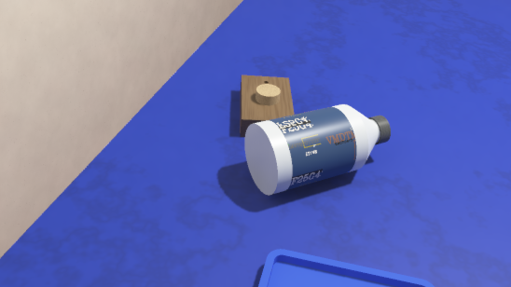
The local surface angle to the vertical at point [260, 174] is 0°.
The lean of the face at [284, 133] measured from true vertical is 73°.
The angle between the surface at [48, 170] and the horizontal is 90°.
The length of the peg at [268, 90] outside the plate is 0.012 metres.
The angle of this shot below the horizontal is 37°.
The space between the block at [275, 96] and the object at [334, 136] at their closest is 0.023 metres.
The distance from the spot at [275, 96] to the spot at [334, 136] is 0.120 metres.
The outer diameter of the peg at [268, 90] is 0.028 metres.
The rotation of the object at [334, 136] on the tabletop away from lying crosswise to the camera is 26°.
